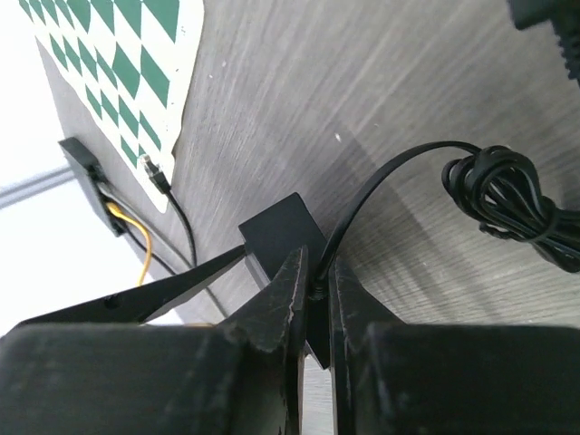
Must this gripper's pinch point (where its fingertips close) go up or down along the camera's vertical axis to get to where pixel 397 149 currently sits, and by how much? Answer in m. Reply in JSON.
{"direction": "up", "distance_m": 0.046}

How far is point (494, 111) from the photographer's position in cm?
12.1

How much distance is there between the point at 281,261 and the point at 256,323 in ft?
0.261

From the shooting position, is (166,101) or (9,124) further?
(9,124)

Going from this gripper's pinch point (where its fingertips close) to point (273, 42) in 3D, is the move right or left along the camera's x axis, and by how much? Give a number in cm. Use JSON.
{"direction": "left", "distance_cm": 1.9}

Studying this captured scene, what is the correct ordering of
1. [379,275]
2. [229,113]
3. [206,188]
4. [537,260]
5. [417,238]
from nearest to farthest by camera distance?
1. [537,260]
2. [417,238]
3. [379,275]
4. [229,113]
5. [206,188]

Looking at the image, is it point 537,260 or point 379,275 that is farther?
point 379,275

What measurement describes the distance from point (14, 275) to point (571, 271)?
3.087ft

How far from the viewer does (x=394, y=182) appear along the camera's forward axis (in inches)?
6.73

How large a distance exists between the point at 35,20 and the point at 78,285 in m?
0.529

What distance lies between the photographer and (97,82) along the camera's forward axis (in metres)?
0.432

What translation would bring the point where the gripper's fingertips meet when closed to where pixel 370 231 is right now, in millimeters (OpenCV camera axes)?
(31, -10, 53)

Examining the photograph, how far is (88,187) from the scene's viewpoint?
690mm

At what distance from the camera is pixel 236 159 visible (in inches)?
10.97

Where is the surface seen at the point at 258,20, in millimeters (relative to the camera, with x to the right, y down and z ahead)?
(-14, -94, 189)

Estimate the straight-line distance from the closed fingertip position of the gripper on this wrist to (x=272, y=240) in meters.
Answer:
0.025

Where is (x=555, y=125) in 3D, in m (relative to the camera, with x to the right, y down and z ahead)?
(0.079, -0.027, 0.109)

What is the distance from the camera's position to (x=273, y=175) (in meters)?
0.251

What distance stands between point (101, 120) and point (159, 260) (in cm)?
23.3

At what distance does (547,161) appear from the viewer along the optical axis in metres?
0.115

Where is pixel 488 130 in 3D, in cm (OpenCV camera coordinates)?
(6.7, -2.9, 12.5)

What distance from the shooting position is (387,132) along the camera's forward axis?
16.1 cm

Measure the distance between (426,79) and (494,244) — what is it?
0.068 metres

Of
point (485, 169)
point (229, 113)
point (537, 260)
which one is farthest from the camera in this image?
point (229, 113)

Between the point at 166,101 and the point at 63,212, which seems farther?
the point at 63,212

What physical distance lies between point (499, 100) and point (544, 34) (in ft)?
0.073

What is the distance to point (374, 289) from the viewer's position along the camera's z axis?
225 millimetres
